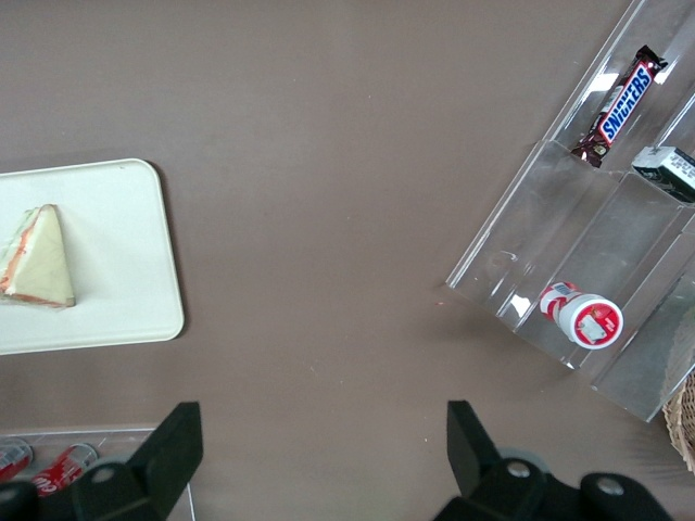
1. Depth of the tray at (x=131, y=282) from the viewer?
Somewhere near 62.2cm.
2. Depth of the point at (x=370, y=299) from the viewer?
Somewhere near 60.7cm.
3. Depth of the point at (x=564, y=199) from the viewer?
Somewhere near 56.2cm.
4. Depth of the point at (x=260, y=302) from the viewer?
Somewhere near 61.7cm.
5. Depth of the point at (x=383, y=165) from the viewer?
Somewhere near 57.3cm.
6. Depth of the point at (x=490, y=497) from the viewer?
Somewhere near 9.2cm.
